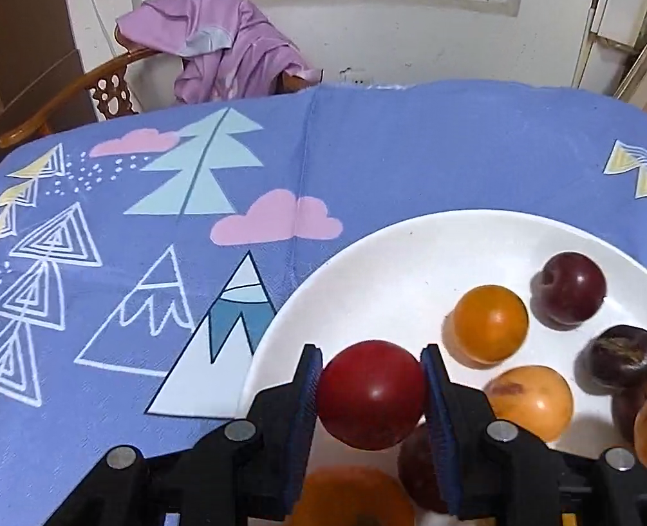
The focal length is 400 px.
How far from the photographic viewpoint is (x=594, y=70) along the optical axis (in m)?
1.051

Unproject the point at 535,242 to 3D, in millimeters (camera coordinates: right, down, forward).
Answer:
(124, -12, 209)

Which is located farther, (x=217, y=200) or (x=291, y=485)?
(x=217, y=200)

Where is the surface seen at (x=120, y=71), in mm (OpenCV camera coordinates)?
(-506, -456, 790)

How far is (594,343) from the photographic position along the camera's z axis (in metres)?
0.166

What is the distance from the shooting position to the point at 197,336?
0.687 ft

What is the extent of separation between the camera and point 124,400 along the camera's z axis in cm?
18.4

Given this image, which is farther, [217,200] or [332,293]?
[217,200]

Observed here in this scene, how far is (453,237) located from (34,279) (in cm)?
29.2

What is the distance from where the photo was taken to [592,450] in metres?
0.147

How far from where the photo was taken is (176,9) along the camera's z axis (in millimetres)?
730

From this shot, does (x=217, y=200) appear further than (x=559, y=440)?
Yes

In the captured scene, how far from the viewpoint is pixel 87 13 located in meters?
0.871

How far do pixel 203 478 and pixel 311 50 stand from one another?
3.989 feet

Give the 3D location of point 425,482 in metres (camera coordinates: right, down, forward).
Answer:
(0.034, 0.078, 0.122)

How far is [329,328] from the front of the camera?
0.183 meters

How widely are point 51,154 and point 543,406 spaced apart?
47.0cm

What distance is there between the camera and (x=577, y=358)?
180 mm

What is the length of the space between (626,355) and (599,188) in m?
0.203

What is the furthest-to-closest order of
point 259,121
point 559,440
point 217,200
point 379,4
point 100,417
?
point 379,4
point 259,121
point 217,200
point 100,417
point 559,440

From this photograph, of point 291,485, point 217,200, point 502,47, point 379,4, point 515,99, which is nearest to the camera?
point 291,485

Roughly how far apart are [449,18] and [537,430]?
121.0cm

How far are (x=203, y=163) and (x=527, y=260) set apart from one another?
25.1 centimetres
